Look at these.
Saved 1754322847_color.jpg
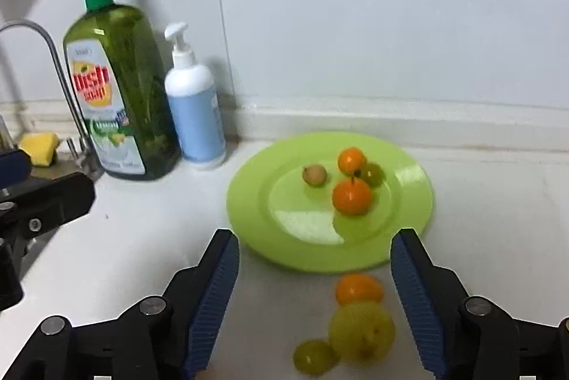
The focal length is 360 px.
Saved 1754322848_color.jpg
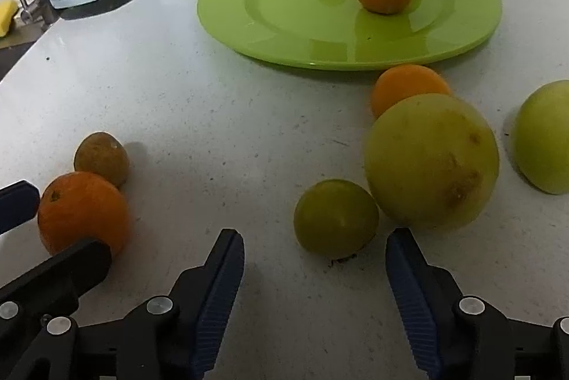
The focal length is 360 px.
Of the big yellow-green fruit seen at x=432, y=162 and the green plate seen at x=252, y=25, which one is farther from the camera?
green plate
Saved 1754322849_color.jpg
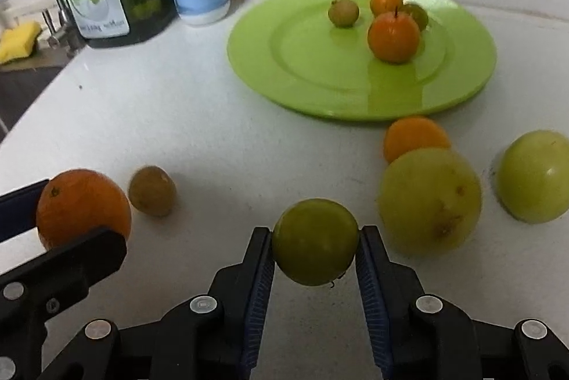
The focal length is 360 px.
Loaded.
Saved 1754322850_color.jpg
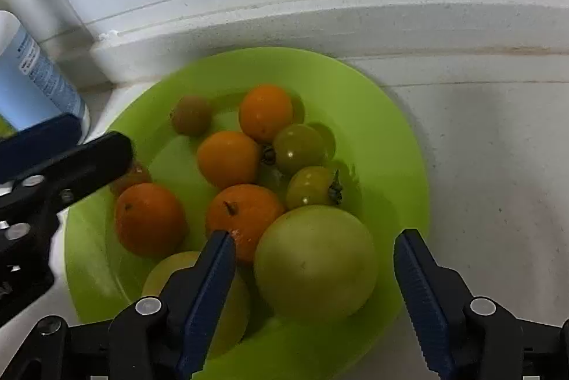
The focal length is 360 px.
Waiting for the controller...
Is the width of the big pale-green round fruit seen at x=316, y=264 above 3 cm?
yes
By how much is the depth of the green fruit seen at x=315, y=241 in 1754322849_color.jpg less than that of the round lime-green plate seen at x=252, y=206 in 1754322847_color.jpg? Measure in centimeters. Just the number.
26.7
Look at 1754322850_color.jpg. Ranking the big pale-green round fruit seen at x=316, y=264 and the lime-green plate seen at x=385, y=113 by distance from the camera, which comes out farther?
lime-green plate
